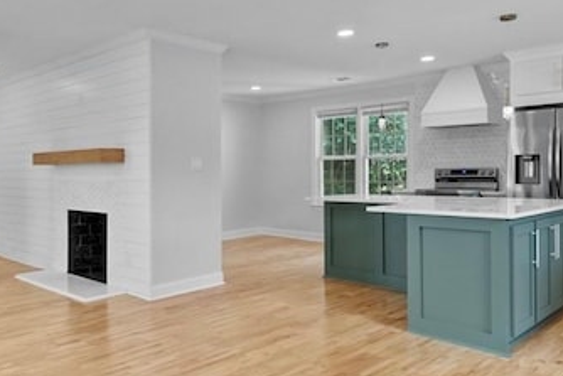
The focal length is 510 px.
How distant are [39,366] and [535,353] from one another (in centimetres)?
333

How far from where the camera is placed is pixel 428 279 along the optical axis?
396 cm

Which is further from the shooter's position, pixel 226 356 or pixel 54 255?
pixel 54 255

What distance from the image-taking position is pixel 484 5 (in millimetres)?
4532

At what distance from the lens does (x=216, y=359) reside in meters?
3.38

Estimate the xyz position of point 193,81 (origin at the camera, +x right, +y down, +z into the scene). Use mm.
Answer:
(-956, -1127, 5280)

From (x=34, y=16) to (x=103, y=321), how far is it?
9.01ft

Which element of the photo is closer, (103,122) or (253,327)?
(253,327)

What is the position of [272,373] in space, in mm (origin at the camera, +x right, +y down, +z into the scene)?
(-73, 1146, 3173)

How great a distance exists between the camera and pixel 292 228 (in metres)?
9.55

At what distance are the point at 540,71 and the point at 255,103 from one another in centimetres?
508

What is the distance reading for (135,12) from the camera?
4.26m

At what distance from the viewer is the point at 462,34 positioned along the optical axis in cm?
547

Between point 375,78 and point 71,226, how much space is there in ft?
16.3

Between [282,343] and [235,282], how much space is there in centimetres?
206

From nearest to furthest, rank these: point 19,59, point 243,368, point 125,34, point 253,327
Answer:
point 243,368
point 253,327
point 125,34
point 19,59

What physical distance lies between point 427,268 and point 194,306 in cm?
209

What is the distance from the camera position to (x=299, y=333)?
3.97 m

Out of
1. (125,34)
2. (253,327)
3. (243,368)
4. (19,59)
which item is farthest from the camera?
(19,59)

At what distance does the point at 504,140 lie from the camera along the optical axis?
7.08 metres

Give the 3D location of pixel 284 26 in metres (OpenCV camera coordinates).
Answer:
(0.00, -1.57, 4.92)

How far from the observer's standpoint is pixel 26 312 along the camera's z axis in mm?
4374

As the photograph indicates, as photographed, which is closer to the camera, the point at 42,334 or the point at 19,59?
the point at 42,334
